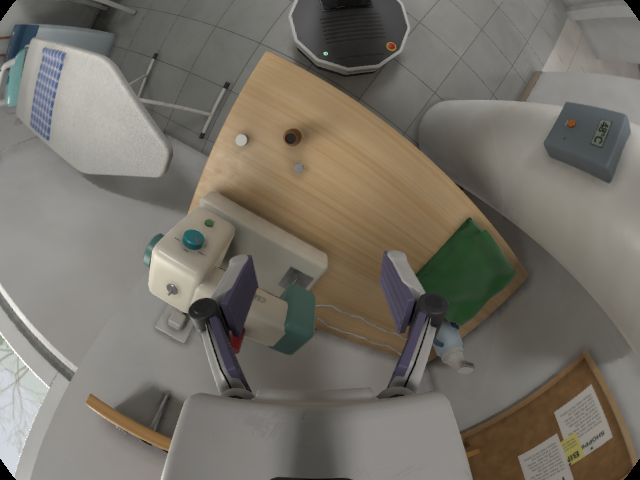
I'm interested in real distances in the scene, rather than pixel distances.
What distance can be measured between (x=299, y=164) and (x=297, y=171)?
16mm

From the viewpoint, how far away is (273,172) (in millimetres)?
499

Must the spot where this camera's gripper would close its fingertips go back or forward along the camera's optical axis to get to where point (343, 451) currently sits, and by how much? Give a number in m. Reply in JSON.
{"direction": "back", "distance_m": 0.100}

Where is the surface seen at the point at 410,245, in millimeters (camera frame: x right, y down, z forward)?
(241, 15, 589)

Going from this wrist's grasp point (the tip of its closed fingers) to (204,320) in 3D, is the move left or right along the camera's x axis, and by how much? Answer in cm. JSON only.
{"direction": "left", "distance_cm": 4.9}

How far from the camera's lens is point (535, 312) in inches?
22.73

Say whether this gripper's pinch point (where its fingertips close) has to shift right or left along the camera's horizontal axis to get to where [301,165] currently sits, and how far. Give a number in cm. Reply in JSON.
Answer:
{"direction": "left", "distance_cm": 3.8}

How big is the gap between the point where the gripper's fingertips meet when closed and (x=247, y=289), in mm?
41

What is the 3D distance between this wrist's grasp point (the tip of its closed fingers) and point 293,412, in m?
0.093

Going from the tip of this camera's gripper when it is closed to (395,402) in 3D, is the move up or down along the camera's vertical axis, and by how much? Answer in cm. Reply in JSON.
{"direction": "down", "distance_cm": 1.8}

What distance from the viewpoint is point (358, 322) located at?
74.1cm

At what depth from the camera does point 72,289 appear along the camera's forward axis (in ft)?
1.067

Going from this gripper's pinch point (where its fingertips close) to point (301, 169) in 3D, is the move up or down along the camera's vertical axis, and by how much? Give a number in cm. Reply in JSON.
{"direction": "up", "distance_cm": 17.3}

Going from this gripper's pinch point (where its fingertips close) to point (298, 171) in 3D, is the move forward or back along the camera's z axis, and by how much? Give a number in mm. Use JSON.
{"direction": "forward", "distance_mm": 352}

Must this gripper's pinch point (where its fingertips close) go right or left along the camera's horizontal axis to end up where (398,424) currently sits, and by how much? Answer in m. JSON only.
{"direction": "right", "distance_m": 0.019}

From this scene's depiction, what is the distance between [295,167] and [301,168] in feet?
0.043

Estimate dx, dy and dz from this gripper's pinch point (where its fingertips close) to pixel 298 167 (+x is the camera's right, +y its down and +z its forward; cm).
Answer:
(-4.5, -17.7, 34.8)

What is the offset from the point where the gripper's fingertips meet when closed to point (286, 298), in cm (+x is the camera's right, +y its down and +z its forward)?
(-6.5, 9.4, 31.2)

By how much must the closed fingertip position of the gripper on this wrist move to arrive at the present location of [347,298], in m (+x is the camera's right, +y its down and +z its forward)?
(0.084, 0.154, 0.550)
